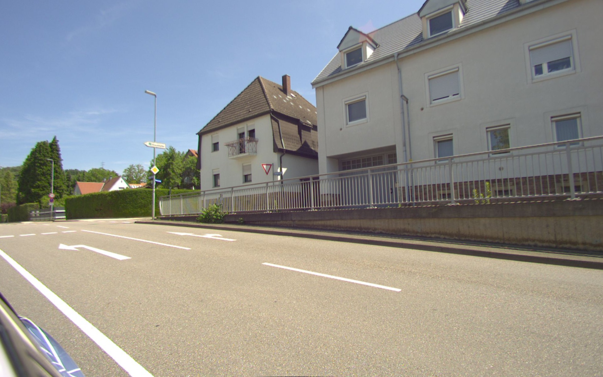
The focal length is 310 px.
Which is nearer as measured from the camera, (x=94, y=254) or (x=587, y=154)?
(x=94, y=254)

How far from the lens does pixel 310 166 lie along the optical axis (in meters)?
24.1

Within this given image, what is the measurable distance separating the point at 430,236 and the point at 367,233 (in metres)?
1.98

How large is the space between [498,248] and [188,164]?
120 feet

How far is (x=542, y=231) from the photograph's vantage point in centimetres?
718

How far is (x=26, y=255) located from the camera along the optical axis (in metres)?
8.23

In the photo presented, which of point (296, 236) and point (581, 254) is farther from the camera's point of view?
point (296, 236)

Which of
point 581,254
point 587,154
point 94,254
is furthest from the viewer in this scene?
point 587,154

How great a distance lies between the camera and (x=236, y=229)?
42.6ft

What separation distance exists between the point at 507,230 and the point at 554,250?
3.32 ft

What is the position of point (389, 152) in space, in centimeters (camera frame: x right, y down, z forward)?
(525, -194, 1772)

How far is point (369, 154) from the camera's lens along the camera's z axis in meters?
18.4

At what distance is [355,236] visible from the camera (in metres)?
9.53

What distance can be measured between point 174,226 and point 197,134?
39.1 ft

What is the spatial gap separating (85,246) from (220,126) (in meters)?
16.0

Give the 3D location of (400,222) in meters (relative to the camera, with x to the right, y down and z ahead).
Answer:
(3.12, 1.04, 9.42)

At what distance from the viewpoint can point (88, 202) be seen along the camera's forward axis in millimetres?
33620

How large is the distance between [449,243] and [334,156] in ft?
37.5

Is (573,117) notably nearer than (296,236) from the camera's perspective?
No

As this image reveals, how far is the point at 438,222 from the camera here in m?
8.71

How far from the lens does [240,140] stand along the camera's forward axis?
953 inches

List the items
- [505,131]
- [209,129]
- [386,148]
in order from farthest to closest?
1. [209,129]
2. [386,148]
3. [505,131]

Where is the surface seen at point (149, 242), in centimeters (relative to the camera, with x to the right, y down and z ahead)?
(-481, 174, 1026)
